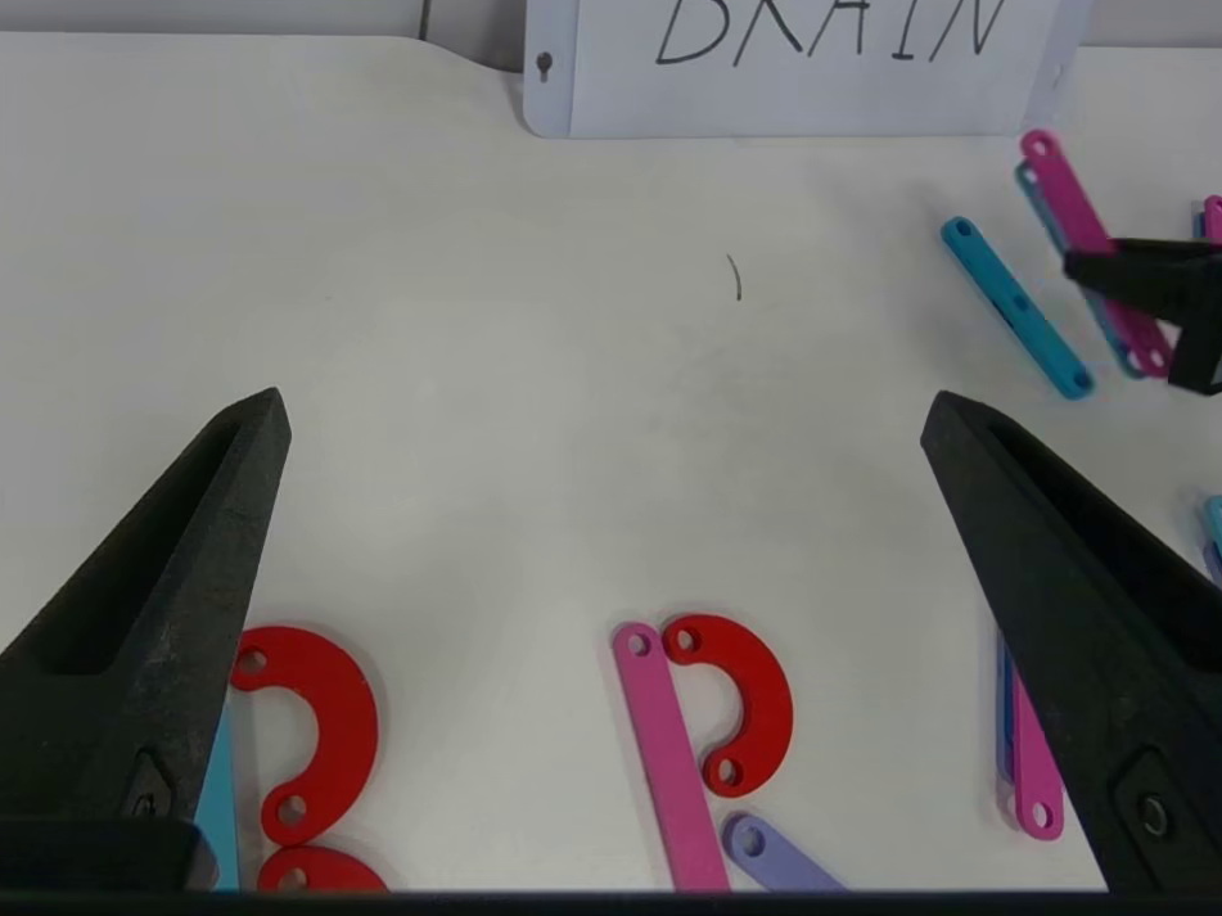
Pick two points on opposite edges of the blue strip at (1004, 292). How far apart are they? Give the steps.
True size ≈ 11.7 cm
Edge pixels: (949, 221), (1084, 396)
Apparent size = sqrt((1084 - 949)^2 + (396 - 221)^2) = 221 px
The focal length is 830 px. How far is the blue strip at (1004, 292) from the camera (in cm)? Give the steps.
Depth = focal length * true size / apparent size = 830 * 11.7 / 221 = 43.9 cm
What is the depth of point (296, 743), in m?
0.280
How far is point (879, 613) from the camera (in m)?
0.355
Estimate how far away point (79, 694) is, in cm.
7.1
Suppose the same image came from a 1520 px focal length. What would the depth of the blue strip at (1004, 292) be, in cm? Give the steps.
Depth = focal length * true size / apparent size = 1520 * 11.7 / 221 = 80.5 cm
